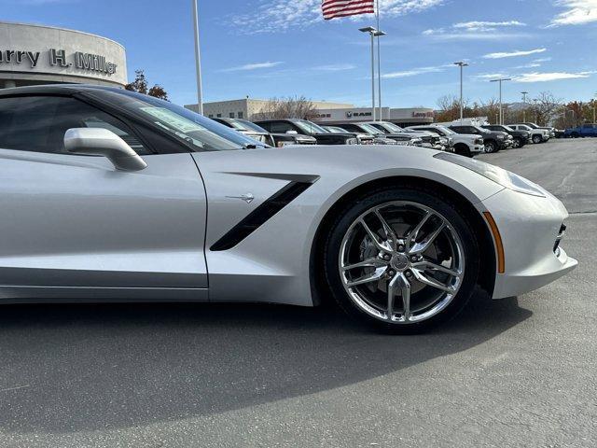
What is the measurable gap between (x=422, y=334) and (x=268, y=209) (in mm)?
1072

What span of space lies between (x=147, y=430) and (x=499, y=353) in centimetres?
171

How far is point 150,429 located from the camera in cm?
214

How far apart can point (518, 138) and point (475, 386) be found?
120 ft

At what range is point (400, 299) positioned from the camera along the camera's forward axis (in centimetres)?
295

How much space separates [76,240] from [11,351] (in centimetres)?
71

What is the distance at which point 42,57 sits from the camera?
2628 cm

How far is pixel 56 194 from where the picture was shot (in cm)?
287

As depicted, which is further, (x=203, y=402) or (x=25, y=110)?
(x=25, y=110)

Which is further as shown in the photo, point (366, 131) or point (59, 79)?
point (59, 79)

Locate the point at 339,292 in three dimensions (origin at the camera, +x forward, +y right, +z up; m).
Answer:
(2.89, 0.22, -0.36)

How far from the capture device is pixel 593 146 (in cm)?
3300

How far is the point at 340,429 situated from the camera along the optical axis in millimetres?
2096

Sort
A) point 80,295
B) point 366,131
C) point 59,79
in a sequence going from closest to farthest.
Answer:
point 80,295 → point 366,131 → point 59,79

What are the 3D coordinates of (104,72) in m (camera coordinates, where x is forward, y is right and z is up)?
(29.33, -10.46, 8.19)

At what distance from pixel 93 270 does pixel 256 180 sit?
1005mm

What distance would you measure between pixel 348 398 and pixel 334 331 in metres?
0.74

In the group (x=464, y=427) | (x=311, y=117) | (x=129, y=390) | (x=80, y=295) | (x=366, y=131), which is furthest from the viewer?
(x=311, y=117)

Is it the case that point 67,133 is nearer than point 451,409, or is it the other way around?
point 451,409

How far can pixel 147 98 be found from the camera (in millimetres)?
3518

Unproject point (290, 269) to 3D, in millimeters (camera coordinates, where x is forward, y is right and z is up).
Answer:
(2842, -42, -237)

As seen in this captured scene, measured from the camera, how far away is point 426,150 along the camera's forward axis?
306 cm

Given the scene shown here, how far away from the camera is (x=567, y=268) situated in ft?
9.91
